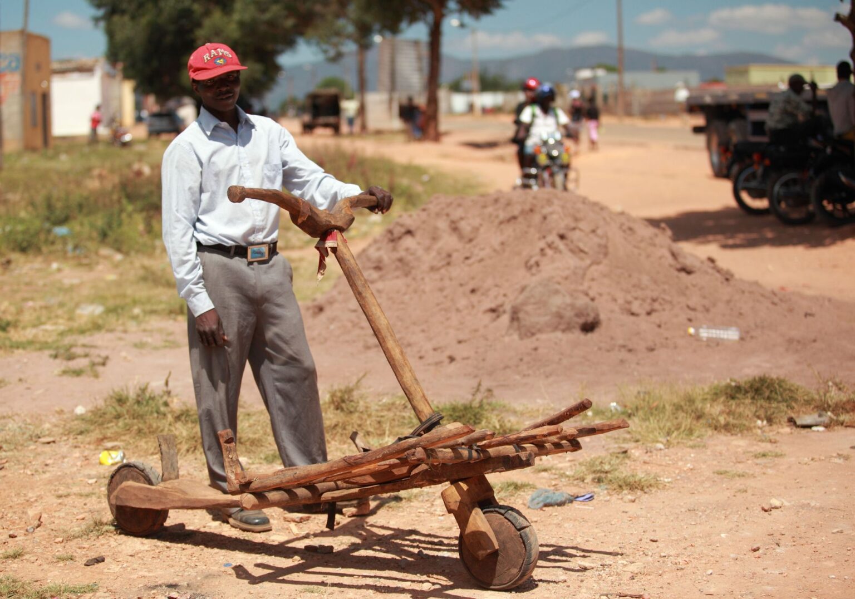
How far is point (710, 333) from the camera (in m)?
6.391
